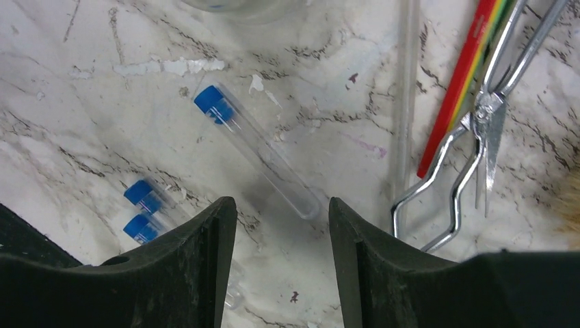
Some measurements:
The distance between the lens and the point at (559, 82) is 128 mm.
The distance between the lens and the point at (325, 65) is 138 mm.
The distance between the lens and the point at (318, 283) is 180 mm.
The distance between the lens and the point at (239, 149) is 158 mm.
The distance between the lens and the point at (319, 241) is 170 mm.
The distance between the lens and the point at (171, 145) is 162 mm.
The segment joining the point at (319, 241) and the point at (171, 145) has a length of 99 mm.
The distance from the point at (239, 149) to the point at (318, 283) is 94 mm.
